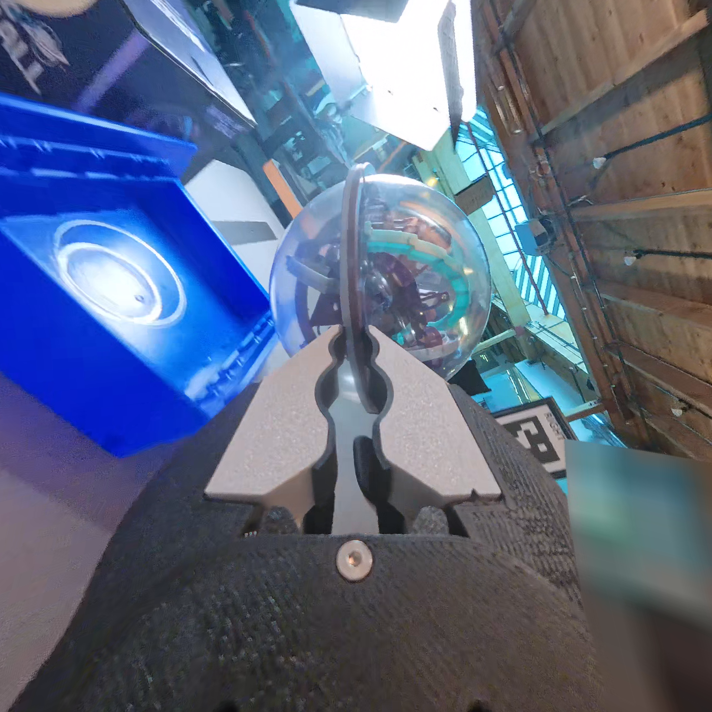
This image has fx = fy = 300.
ok so the surface at column 95, row 406 and the surface at column 678, row 45, which one is further away from the camera in this shot
Reply in plain English.
Answer: Out of the surface at column 95, row 406 and the surface at column 678, row 45, the one further from the camera is the surface at column 678, row 45.
What's the range from the camera to the surface at column 82, row 639? [inches] Reply in plain English.
Answer: The camera sees the surface at column 82, row 639 at a depth of 2 inches.
Along the viewing direction, how far away is the surface at column 44, row 511? [inches] Reply in plain English.
Answer: From the viewpoint of this photo, the surface at column 44, row 511 is 7 inches away.
